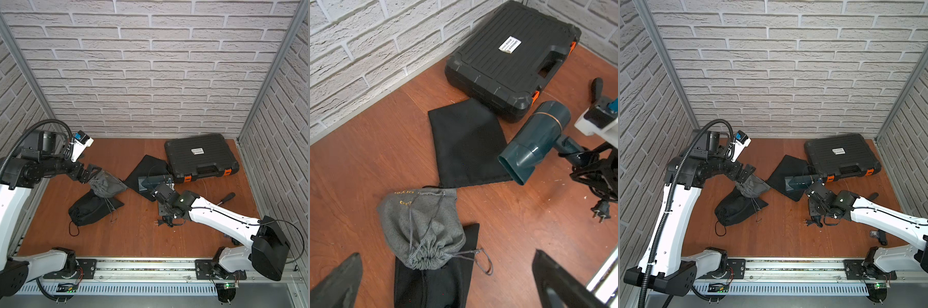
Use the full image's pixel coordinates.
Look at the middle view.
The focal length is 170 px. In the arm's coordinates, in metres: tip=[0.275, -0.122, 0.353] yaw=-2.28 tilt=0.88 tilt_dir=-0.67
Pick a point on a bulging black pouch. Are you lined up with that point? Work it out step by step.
Bulging black pouch: pixel (432, 285)
Going straight down, the gripper lands at: (454, 245)
Error right in the picture: about -0.041 m
Error up in the picture: about -0.064 m
Picture right, in the arm's axes = (cos(yaw), sin(yaw)) = (cos(-2.28), sin(-2.28)) = (-0.651, -0.759)
Picture up, in the arm's axes = (-sin(yaw), cos(yaw)) = (0.759, -0.651)
Move = error right * picture right + error up * picture up = -0.041 * (-0.651, -0.759) + (-0.064) * (0.759, -0.651) = (-0.022, 0.073) m
Goal = tip + move = (0.275, -0.122) + (-0.022, 0.073) = (0.253, -0.049) m
Length of the move = sqrt((-0.022)^2 + 0.073^2) = 0.076 m
Lined up (within 0.02 m)? 0.076 >= 0.02, so no
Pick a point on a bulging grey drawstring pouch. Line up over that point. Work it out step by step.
Bulging grey drawstring pouch: pixel (419, 226)
Going straight down, the gripper lands at: (454, 245)
Error right in the picture: about -0.055 m
Error up in the picture: about 0.026 m
Picture right, in the arm's axes = (cos(yaw), sin(yaw)) = (cos(-2.28), sin(-2.28)) = (-0.651, -0.759)
Picture up, in the arm's axes = (-sin(yaw), cos(yaw)) = (0.759, -0.651)
Move = error right * picture right + error up * picture up = -0.055 * (-0.651, -0.759) + 0.026 * (0.759, -0.651) = (0.056, 0.025) m
Goal = tip + move = (0.275, -0.122) + (0.056, 0.025) = (0.331, -0.097) m
Length of the move = sqrt(0.056^2 + 0.025^2) = 0.061 m
Lined up already (within 0.02 m)? 0.061 >= 0.02, so no
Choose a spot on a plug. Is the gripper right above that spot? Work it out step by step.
Plug: pixel (601, 210)
Going straight down, the gripper lands at: (454, 245)
Error right in the picture: about 0.277 m
Error up in the picture: about 0.053 m
Picture right, in the arm's axes = (cos(yaw), sin(yaw)) = (cos(-2.28), sin(-2.28)) = (-0.651, -0.759)
Picture up, in the arm's axes = (-sin(yaw), cos(yaw)) = (0.759, -0.651)
Move = error right * picture right + error up * picture up = 0.277 * (-0.651, -0.759) + 0.053 * (0.759, -0.651) = (-0.140, -0.245) m
Goal = tip + move = (0.275, -0.122) + (-0.140, -0.245) = (0.135, -0.367) m
Length of the move = sqrt((-0.140)^2 + (-0.245)^2) = 0.282 m
Lined up (within 0.02 m)? 0.282 >= 0.02, so no
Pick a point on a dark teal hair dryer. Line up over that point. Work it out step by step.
Dark teal hair dryer: pixel (534, 139)
Going straight down, the gripper lands at: (454, 245)
Error right in the picture: about 0.153 m
Error up in the picture: about 0.168 m
Picture right, in the arm's axes = (cos(yaw), sin(yaw)) = (cos(-2.28), sin(-2.28)) = (-0.651, -0.759)
Picture up, in the arm's axes = (-sin(yaw), cos(yaw)) = (0.759, -0.651)
Move = error right * picture right + error up * picture up = 0.153 * (-0.651, -0.759) + 0.168 * (0.759, -0.651) = (0.028, -0.225) m
Goal = tip + move = (0.275, -0.122) + (0.028, -0.225) = (0.303, -0.347) m
Length of the move = sqrt(0.028^2 + (-0.225)^2) = 0.227 m
Lined up already (within 0.02 m)? 0.227 >= 0.02, so no
